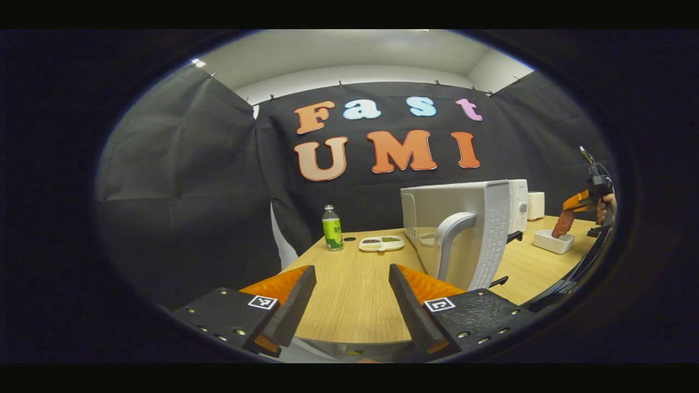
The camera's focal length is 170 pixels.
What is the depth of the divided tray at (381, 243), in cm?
59.9
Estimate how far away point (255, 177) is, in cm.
91.4
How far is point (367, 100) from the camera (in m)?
0.96
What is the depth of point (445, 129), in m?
0.89
